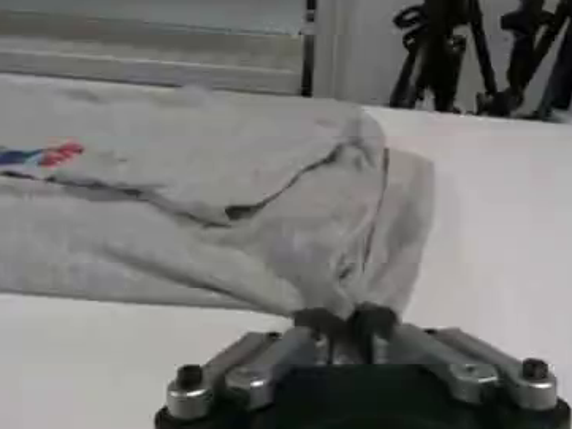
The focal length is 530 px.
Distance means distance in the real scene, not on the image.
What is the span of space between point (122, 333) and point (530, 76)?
997mm

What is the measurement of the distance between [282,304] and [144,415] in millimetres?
79

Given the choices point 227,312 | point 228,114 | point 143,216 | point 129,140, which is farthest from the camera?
point 228,114

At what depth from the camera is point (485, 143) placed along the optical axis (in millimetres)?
458

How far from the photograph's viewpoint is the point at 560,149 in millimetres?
453

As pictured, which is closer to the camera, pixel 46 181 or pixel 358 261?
pixel 358 261

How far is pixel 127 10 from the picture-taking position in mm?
1299

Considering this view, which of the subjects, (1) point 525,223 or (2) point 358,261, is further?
(1) point 525,223

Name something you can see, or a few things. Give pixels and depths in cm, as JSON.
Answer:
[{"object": "cloth", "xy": [216, 209], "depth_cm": 30.9}]

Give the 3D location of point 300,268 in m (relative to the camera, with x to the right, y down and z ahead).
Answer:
(0.007, 0.026, 0.260)

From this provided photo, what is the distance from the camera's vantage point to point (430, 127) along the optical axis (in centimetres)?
49.4

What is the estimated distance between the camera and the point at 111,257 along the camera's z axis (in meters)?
0.272

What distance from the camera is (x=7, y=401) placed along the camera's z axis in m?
0.187

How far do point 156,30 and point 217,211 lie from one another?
41.93 inches

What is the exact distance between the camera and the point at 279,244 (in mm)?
279

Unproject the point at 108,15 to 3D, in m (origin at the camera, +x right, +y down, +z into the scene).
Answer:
(-0.431, -0.488, 1.314)

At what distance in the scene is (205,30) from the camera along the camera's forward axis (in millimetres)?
1277

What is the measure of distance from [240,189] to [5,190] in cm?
14.0
